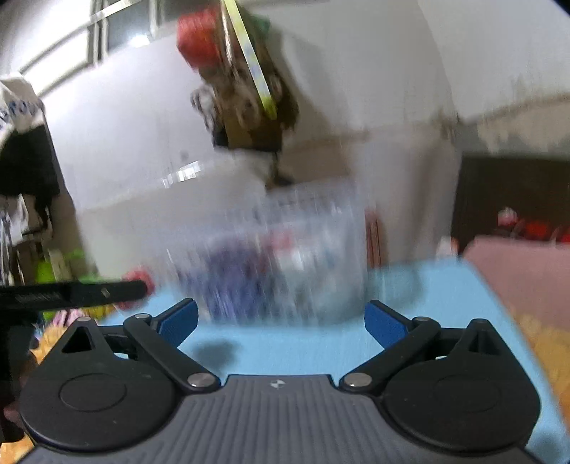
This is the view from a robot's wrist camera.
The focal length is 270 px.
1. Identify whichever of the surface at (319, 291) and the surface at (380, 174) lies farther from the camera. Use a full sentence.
Between the surface at (319, 291) and the surface at (380, 174), the more distant from the lens is the surface at (380, 174).
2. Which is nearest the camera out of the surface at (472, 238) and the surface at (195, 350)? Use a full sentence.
Comparing how far the surface at (472, 238) and the surface at (195, 350) are from the camera, the nearer is the surface at (195, 350).
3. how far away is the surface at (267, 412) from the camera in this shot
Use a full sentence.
The depth of the surface at (267, 412) is 1.8 inches.
